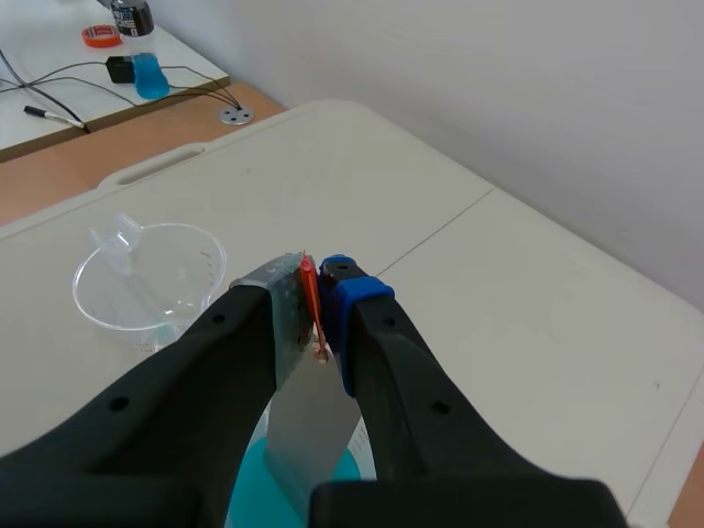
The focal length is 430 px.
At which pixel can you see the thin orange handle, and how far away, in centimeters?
(312, 297), 12.0 centimeters

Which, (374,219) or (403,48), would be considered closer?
(374,219)

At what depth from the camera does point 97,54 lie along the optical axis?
3.390ft

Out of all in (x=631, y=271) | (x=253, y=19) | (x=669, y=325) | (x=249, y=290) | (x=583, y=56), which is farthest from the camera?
(x=253, y=19)

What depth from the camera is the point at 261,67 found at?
3.128 feet

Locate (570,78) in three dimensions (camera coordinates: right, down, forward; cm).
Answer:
(25.6, -22.1, 51.5)

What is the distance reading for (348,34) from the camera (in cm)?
72.7

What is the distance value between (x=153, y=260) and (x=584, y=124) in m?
0.512

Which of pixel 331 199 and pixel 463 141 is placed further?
pixel 463 141

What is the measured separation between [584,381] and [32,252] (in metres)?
0.493

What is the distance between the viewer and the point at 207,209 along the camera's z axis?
17.22 inches

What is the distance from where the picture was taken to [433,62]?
2.092 ft

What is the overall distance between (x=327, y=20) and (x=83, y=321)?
25.10 inches

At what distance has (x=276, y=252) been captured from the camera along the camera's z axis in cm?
41.1

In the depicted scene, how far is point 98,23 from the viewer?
3.743 feet

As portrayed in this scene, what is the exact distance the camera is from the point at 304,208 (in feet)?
1.486

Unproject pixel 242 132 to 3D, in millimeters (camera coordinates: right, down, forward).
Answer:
(-142, -158, 526)

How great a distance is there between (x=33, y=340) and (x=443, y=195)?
1.332 feet
